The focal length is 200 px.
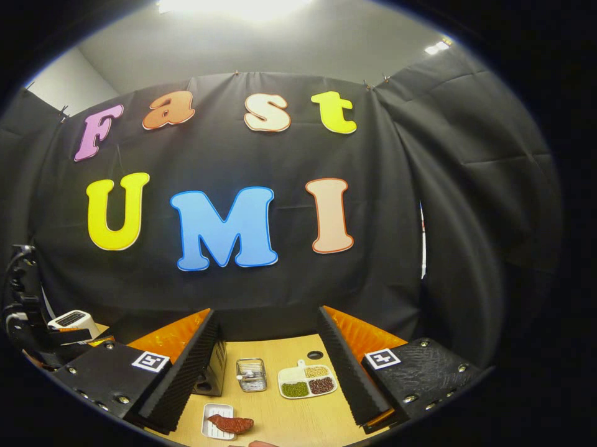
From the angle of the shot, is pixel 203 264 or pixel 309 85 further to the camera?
pixel 309 85

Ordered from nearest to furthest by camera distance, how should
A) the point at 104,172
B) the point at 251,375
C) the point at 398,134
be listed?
the point at 251,375
the point at 104,172
the point at 398,134

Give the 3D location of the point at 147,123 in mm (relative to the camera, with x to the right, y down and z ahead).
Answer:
(-549, -453, 500)

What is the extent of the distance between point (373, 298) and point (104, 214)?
1079 mm

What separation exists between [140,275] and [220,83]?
0.918 m

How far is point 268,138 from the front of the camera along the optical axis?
62.5 cm

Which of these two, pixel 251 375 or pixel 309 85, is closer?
pixel 251 375

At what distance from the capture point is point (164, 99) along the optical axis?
0.516m

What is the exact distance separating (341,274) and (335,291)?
74 millimetres

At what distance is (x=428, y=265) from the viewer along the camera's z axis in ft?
1.994

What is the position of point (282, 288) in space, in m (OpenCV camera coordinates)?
(-0.047, 0.245, 0.623)

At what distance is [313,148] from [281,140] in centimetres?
11.8

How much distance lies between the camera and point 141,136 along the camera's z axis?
49.7cm

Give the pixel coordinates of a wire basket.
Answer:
(251,374)

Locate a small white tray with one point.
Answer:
[220, 410]

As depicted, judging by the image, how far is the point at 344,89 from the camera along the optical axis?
2.385ft

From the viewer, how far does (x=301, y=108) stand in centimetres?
66.3

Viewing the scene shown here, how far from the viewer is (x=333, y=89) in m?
0.712

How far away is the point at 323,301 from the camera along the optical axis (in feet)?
2.152
